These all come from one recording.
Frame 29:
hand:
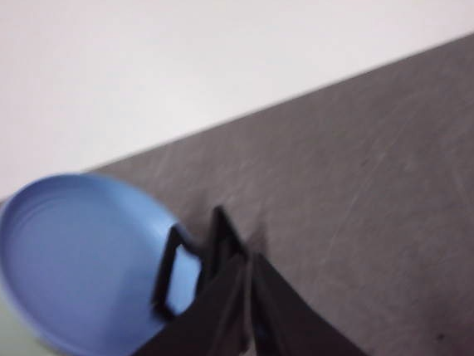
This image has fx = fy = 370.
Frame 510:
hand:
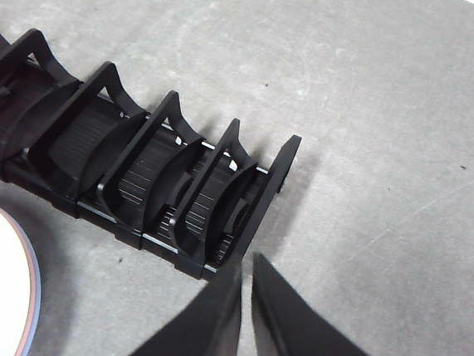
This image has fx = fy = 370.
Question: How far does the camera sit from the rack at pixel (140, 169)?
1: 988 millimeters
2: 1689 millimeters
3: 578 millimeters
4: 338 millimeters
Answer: 4

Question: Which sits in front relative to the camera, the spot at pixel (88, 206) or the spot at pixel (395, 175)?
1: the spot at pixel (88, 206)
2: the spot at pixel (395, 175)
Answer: 1

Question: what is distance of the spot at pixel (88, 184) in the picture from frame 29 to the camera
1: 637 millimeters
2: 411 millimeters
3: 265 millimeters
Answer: 2

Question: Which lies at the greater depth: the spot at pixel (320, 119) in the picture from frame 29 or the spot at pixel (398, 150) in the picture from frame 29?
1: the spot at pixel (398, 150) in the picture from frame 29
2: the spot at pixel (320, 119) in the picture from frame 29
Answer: 2

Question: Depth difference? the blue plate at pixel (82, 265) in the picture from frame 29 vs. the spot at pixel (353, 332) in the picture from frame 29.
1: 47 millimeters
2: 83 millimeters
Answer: 1

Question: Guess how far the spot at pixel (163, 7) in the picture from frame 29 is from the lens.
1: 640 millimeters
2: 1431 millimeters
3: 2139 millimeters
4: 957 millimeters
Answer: 1

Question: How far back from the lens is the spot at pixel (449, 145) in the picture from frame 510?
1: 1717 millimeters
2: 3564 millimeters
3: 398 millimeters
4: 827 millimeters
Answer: 3

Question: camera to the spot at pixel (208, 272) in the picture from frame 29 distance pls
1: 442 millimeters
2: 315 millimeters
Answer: 2

